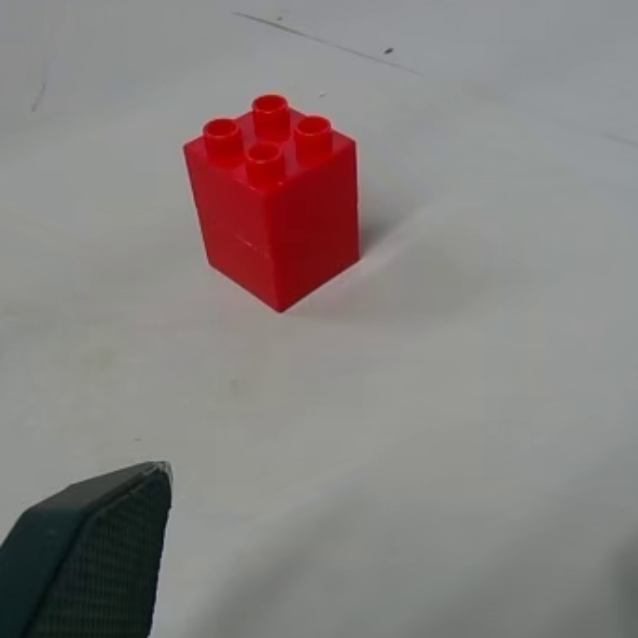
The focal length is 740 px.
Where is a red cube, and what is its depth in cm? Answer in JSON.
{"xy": [272, 172], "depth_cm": 16.4}
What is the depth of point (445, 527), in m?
0.138
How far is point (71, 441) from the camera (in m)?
0.157
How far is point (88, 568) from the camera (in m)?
0.073
